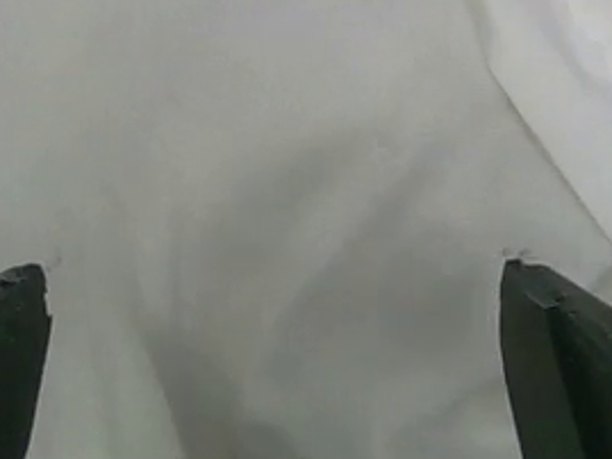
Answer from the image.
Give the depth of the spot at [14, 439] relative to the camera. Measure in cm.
Approximately 13.4 centimeters.
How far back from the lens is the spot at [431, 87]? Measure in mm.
Approximately 187 millimeters.
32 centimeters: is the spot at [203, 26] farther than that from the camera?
No.
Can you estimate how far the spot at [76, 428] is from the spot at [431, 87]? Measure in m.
Approximately 0.120 meters.
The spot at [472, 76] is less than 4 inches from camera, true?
No.
